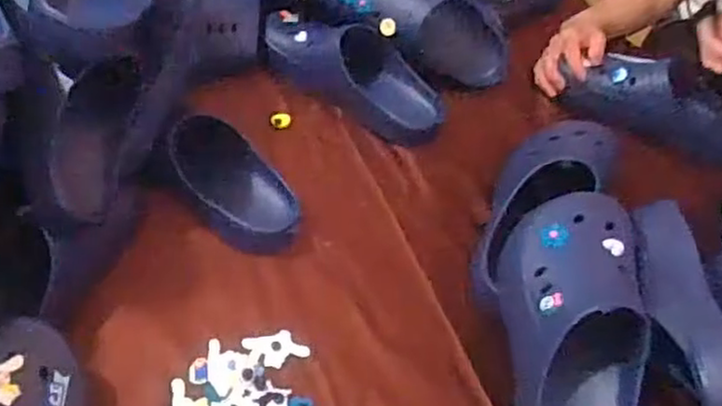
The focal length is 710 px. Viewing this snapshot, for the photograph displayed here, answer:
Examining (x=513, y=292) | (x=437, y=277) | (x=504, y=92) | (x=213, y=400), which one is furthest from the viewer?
(x=504, y=92)

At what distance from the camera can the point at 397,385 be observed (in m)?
0.694

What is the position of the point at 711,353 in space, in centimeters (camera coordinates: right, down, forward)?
(30.3, 13.1, 65.6)

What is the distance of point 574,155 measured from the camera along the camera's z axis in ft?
2.823

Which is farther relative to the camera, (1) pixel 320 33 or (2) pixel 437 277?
(1) pixel 320 33

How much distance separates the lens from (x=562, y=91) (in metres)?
1.011

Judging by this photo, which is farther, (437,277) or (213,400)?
(437,277)

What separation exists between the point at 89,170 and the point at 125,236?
85 mm

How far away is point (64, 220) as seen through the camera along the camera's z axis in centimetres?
64.4

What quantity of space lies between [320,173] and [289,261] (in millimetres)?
149

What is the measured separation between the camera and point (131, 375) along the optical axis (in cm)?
65.3

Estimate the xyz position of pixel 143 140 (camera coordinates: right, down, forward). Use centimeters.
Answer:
(-22.9, -6.6, 72.9)

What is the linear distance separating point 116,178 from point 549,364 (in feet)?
1.469

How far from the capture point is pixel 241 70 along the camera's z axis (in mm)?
965

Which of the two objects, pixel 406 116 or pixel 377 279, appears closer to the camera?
pixel 377 279

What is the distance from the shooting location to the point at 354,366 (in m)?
0.702

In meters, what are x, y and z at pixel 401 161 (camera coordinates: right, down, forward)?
(0.049, -0.052, 0.904)

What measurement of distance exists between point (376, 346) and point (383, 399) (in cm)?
5.5

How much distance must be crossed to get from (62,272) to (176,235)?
133 mm

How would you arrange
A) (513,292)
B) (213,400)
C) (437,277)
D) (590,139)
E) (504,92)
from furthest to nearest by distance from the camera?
(504,92)
(590,139)
(437,277)
(513,292)
(213,400)

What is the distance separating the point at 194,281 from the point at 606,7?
2.845 feet

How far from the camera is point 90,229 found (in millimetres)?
674

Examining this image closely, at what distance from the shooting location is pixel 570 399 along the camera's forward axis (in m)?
0.651
